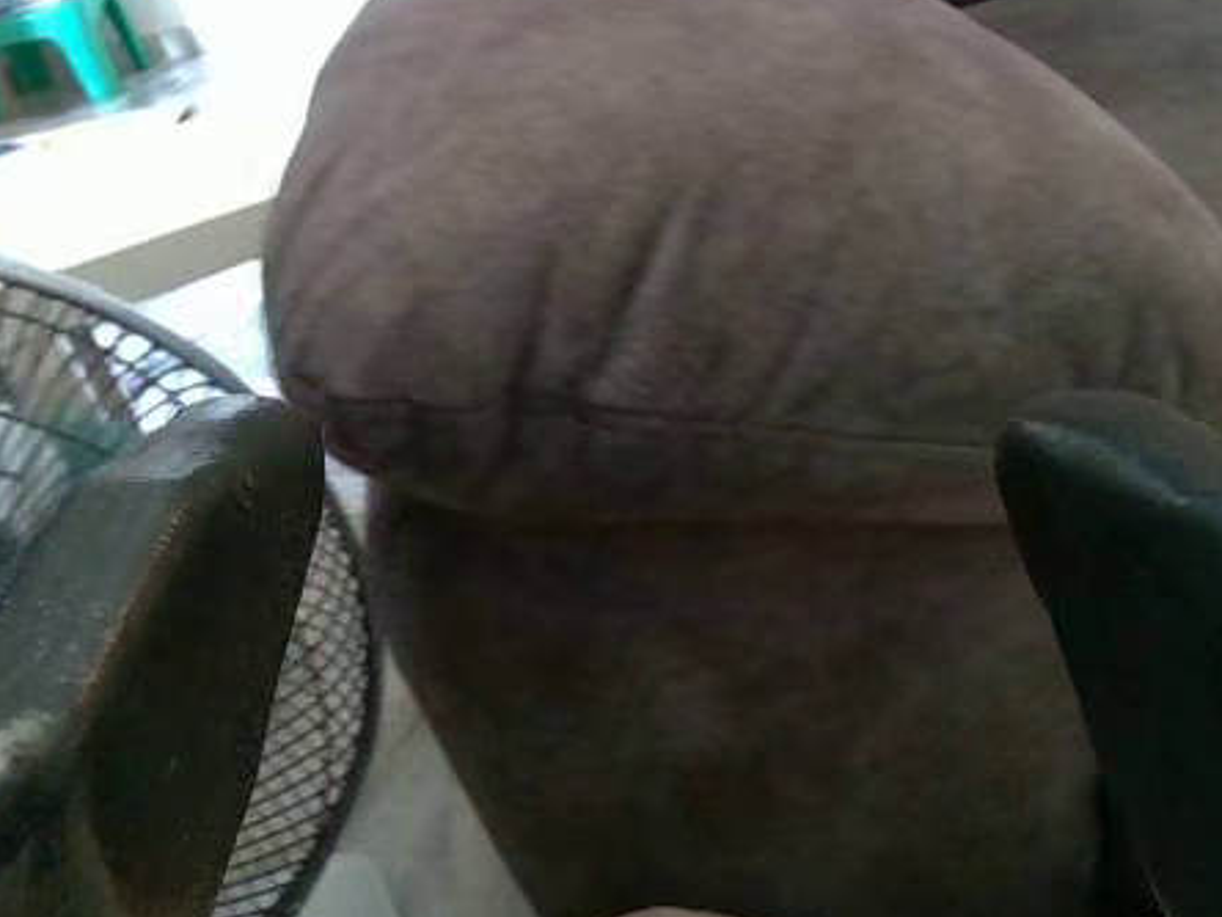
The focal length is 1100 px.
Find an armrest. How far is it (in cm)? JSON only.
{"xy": [678, 218], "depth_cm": 23.6}
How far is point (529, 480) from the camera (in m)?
0.254
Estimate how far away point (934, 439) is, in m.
0.251
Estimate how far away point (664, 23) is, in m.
0.279
